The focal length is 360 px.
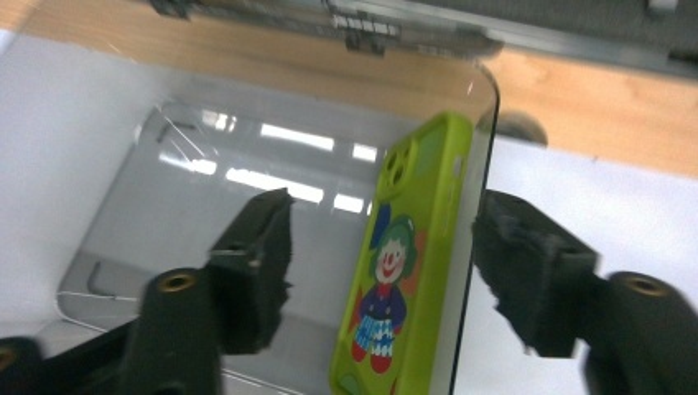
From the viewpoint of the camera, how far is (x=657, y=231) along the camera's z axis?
0.225 meters

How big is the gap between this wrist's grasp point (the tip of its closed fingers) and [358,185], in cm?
13.1

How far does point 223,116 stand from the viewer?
0.863ft

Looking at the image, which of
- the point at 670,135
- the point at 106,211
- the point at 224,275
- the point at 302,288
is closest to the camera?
the point at 224,275

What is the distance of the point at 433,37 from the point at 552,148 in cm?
13.8

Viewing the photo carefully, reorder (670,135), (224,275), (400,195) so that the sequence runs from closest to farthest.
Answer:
(224,275) < (400,195) < (670,135)

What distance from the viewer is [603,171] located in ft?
0.784

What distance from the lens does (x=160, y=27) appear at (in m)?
0.304

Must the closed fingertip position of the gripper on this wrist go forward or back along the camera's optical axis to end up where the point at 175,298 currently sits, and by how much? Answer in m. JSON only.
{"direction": "back", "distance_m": 0.044}

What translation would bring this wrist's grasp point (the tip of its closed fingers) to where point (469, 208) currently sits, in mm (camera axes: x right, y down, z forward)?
(37, -4, 22)

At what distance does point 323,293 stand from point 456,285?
0.368 ft

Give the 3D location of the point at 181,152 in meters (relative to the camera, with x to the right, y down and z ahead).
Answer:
(-0.118, -0.033, 0.255)

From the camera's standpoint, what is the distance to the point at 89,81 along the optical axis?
0.278 metres

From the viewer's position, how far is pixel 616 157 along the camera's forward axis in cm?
26.2

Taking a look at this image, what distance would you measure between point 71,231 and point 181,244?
78 mm

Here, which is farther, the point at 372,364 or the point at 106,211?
the point at 106,211

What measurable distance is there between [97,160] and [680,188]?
0.400 metres

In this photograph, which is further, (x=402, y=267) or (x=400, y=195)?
(x=400, y=195)

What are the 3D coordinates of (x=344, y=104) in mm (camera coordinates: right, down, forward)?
(-2, -69, 263)

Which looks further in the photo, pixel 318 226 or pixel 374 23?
pixel 318 226

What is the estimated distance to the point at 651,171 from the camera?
0.780 ft

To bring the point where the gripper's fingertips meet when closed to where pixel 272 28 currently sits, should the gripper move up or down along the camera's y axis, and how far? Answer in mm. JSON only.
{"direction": "up", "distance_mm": 95}

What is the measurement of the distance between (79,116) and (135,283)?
0.466 ft

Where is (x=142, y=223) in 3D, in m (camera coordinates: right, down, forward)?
(-0.138, 0.017, 0.239)

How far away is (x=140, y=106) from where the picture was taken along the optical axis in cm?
26.9

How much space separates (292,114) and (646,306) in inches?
9.27

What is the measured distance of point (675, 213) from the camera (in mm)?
228
